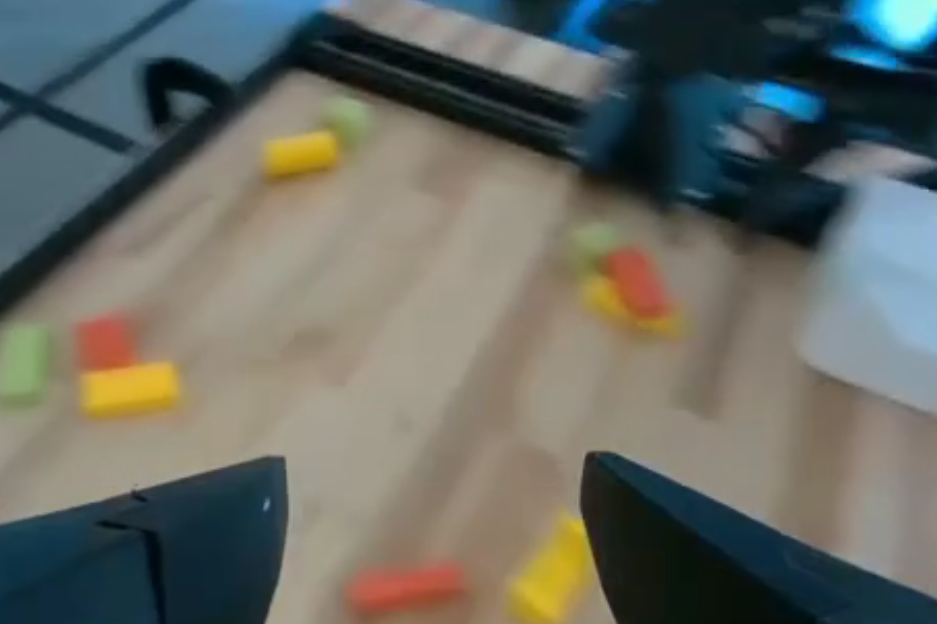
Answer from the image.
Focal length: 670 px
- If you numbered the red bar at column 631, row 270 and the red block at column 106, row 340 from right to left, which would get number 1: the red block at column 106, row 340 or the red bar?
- The red bar
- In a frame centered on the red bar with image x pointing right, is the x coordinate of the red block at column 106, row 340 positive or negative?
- Negative
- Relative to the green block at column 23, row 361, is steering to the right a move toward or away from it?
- Away from
